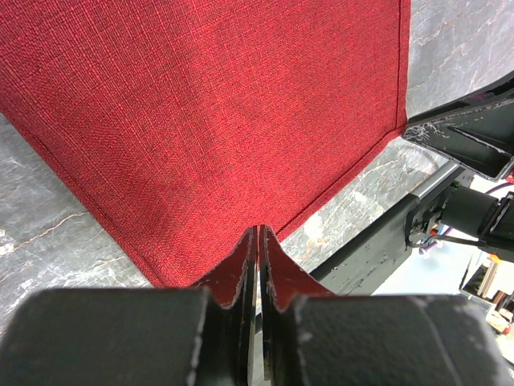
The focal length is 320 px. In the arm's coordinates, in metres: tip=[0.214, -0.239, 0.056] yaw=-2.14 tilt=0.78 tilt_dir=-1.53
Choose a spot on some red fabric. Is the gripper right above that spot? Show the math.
Red fabric: at (198, 121)
Spot straight below the gripper: (203, 196)
Gap right in the image ≈ 0.000 m
Gap up in the image ≈ 0.044 m
Image right, in the arm's axes = (cos(yaw), sin(yaw)) = (cos(-2.14), sin(-2.14)) = (-0.539, -0.842)
Image up, in the arm's axes = (-sin(yaw), cos(yaw)) = (0.842, -0.539)
Move = gap right * image right + gap up * image up = 0.000 * (-0.539, -0.842) + 0.044 * (0.842, -0.539) = (0.037, -0.024) m
Goal = tip + move = (0.214, -0.239) + (0.037, -0.024) = (0.251, -0.263) m
Length of the move = sqrt(0.037^2 + (-0.024)^2) = 0.044 m
Lined up (within 0.02 m)? 0.044 >= 0.02, so no
